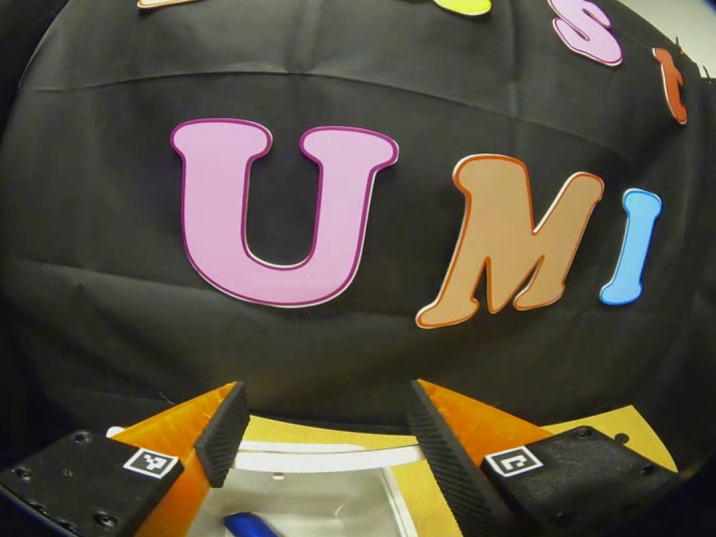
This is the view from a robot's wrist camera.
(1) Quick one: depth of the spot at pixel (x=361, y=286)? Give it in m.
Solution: 0.449
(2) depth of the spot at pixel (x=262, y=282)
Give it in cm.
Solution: 43.7
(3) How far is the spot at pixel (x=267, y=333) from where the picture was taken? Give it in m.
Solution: 0.471
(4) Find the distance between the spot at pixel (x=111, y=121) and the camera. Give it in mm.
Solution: 322
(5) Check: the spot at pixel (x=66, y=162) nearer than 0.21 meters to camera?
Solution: no
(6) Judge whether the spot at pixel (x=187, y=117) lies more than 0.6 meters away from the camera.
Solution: no
